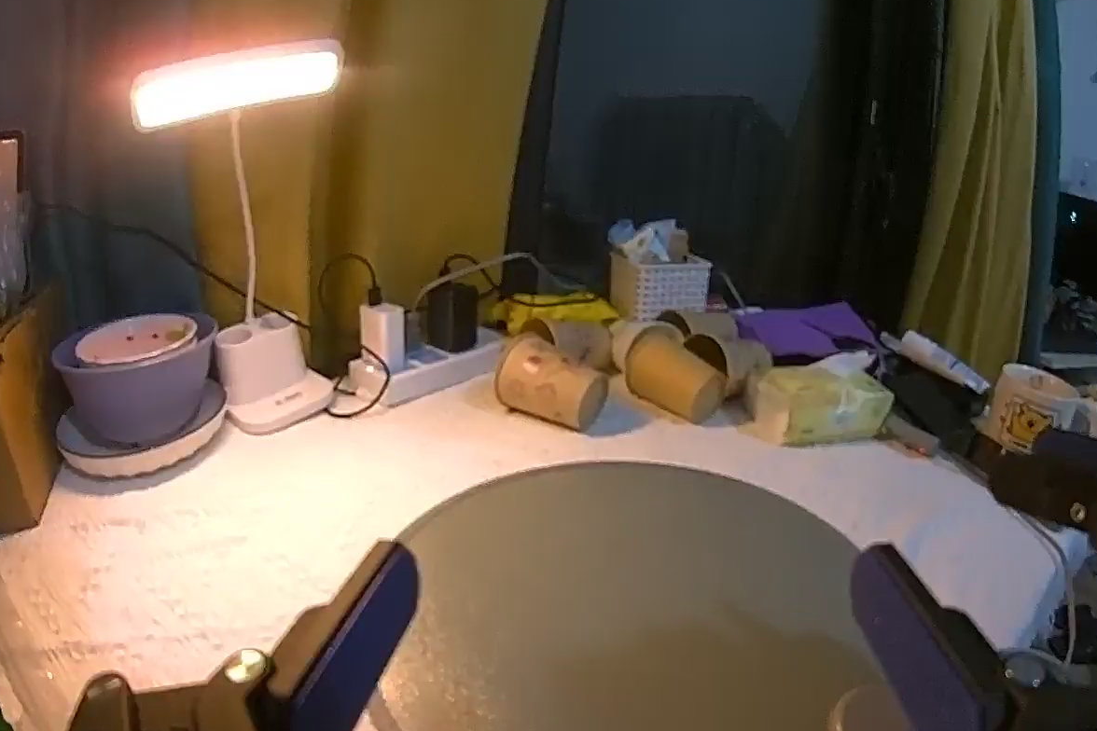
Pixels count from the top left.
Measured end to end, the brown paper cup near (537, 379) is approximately 100 mm.
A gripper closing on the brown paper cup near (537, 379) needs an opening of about 58 mm.
